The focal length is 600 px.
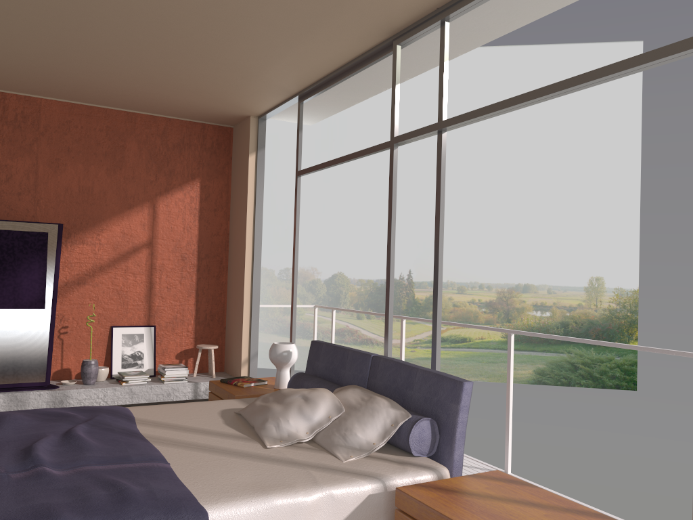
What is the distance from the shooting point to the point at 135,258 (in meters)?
6.54

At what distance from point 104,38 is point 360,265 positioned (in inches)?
755

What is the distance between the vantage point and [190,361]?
22.4 feet

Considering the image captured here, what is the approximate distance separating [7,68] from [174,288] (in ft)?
8.87

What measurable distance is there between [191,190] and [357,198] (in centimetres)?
1696

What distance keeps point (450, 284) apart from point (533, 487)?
2055 cm

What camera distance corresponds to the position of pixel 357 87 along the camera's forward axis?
18.1 feet

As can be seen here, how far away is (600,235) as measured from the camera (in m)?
21.9

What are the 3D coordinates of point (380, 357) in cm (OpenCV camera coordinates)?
(20, 57, 354)

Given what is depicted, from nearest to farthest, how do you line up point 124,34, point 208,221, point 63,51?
point 124,34 → point 63,51 → point 208,221

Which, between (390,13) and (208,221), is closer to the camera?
(390,13)

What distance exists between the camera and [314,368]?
4.20m

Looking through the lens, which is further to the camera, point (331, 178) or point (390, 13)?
point (331, 178)

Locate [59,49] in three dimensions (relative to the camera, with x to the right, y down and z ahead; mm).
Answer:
(-2277, -1675, 4768)

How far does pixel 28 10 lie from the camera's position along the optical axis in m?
4.07

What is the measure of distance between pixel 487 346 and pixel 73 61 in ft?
64.5

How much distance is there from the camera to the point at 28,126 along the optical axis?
6047 mm

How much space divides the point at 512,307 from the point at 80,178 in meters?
18.6

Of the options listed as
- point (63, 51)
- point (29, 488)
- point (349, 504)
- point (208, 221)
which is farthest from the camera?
point (208, 221)

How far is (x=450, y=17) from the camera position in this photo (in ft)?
12.5

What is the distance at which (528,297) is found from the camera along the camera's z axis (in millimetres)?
22302

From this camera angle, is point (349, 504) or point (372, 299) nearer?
point (349, 504)

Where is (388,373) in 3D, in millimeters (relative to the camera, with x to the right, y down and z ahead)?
(241, 646, 3419)
